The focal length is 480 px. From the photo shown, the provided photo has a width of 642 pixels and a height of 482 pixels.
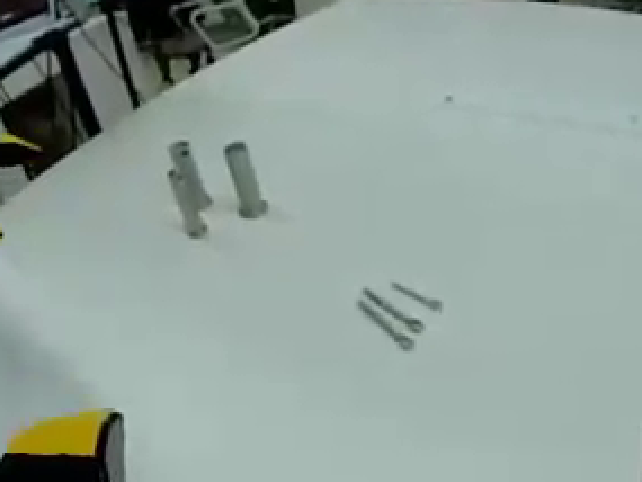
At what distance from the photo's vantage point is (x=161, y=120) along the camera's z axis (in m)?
0.652

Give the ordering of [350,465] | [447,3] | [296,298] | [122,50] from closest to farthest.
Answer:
[350,465] → [296,298] → [447,3] → [122,50]

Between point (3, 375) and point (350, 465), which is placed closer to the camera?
point (350, 465)

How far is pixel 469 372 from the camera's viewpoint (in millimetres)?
256

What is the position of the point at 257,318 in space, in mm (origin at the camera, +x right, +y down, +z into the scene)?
(-43, 53, 321)

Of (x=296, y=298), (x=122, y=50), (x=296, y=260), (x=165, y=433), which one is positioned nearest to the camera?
(x=165, y=433)

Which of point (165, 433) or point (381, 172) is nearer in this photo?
point (165, 433)

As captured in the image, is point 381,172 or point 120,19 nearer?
point 381,172

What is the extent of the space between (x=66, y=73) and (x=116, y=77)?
124.6 centimetres

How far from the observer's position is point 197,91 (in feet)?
2.377

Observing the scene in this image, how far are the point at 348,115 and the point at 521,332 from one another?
13.89 inches

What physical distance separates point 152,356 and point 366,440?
15.8 cm

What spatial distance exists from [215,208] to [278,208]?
64 mm

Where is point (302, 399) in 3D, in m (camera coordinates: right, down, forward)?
(-0.011, 0.091, 0.265)

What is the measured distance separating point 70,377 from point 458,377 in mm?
263

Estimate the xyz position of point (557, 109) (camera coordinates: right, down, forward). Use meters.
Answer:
(0.266, -0.147, 0.479)

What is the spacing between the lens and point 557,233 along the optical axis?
329 millimetres

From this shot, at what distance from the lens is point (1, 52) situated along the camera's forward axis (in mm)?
631

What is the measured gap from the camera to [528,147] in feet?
1.402

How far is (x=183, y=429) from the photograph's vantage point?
0.261 meters

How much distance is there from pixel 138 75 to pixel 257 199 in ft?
6.613

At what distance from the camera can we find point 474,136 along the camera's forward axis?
46.1 cm

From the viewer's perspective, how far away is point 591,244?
0.311 meters
